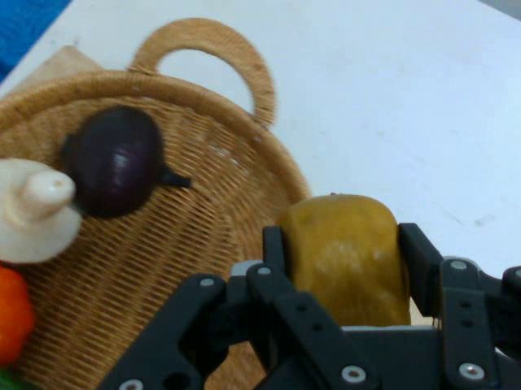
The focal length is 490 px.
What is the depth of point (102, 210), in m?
0.318
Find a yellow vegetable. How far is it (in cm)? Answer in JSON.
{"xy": [340, 237], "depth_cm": 17.5}
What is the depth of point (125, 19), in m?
0.460
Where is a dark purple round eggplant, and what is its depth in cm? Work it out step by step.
Location: (112, 158)
Endpoints: (98, 113), (139, 207)
Apparent size = sqrt((139 - 98)**2 + (207 - 113)**2) = 103 px
Actual size ~ 6.9 cm
Distance from the camera = focal length * actual size / apparent size = 490 * 6.9 / 103 = 32.8 cm
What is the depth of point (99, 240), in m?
0.369
